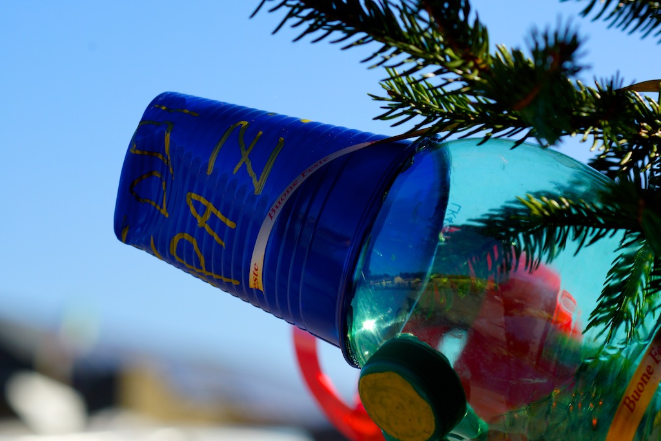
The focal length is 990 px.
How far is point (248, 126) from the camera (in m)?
0.370
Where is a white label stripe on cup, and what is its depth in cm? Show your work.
Location: (279, 205)
Opposite edges: (250, 286), (386, 138)
Span in the image = √((386 - 250)² + (286 - 138)²) = 201 px
True span ≈ 6.9 cm
Depth = focal length × true span / span in the image = 990 × 6.9 / 201 = 34.0 cm
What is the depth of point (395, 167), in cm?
32.7
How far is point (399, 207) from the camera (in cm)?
31.9
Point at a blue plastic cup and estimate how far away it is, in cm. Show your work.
Location: (257, 203)
Opposite edges: (125, 159), (363, 241)
Span in the image = √((363 - 125)² + (241 - 159)²) = 252 px
True span ≈ 9.0 cm
Depth = focal length × true span / span in the image = 990 × 9.0 / 252 = 35.4 cm
